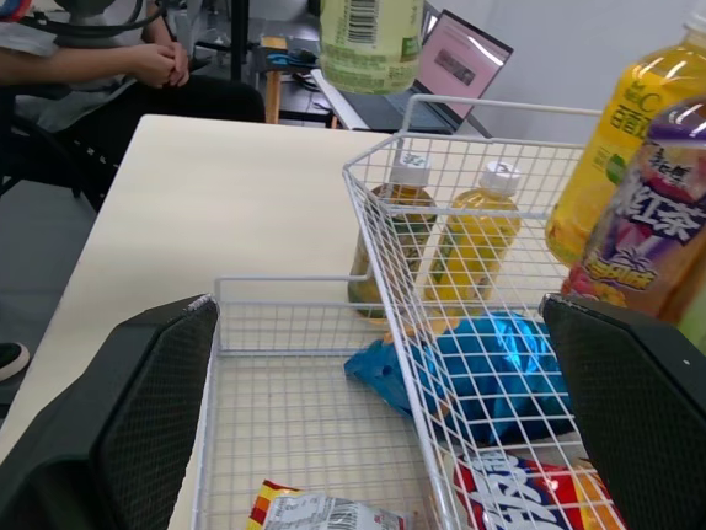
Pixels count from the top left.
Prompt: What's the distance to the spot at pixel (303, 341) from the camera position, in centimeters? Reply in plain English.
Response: From the lens, the spot at pixel (303, 341) is about 40.8 centimeters away.

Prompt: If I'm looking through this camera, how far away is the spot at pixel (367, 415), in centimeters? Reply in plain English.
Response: From where the picture was taken, the spot at pixel (367, 415) is about 35.7 centimeters away.

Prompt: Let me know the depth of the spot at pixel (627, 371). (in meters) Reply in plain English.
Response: From where the picture was taken, the spot at pixel (627, 371) is about 0.075 meters away.

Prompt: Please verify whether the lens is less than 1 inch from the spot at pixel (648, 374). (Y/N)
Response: N

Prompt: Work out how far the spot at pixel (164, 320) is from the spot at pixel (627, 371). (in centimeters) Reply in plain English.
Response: The spot at pixel (164, 320) and the spot at pixel (627, 371) sit about 7.4 centimeters from each other.

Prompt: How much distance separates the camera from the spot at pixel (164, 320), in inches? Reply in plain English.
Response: From where the picture was taken, the spot at pixel (164, 320) is about 3.1 inches away.

